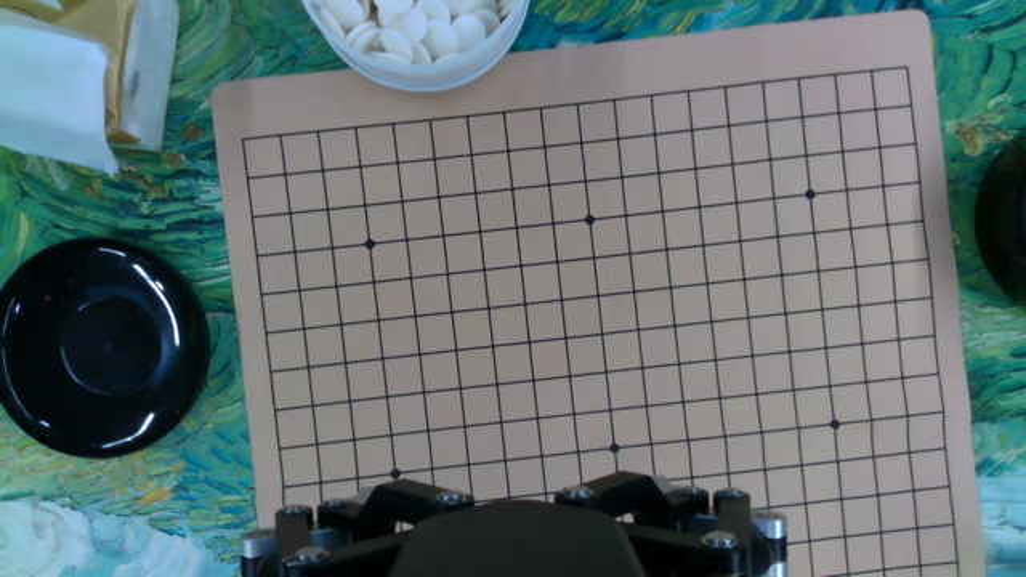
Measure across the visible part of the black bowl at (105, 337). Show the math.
Actual span ~ 12.8 cm
Edge pixels: (104, 241), (104, 455)
Apparent span = 455 - 241 = 214 px
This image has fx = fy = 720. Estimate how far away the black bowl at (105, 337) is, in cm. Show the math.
Depth = focal length * actual span / apparent span = 720 * 12.8 / 214 = 43.1 cm
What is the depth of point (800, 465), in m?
0.453
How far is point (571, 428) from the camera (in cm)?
45.1
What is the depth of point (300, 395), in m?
0.448
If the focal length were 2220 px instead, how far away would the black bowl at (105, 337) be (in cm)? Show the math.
Depth = focal length * actual span / apparent span = 2220 * 12.8 / 214 = 132.8 cm
